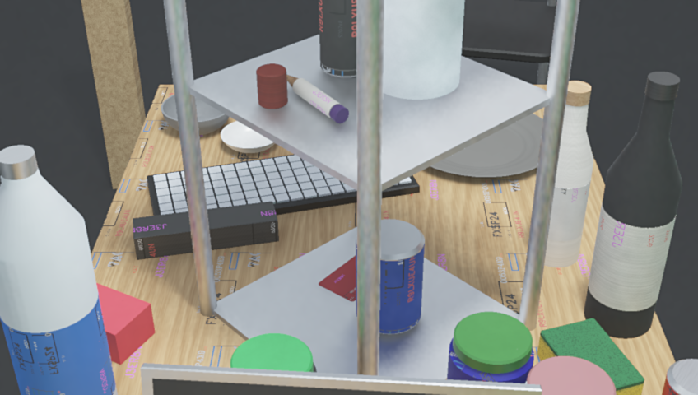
estimated 3D distance, the sponge @ (593, 350) to the bottle @ (570, 181) - 207 millimeters
depth to the spot at (600, 353) - 982 millimeters
depth to the marker @ (318, 99) - 879 millimeters
the spot at (342, 156) observed depth - 818 millimeters
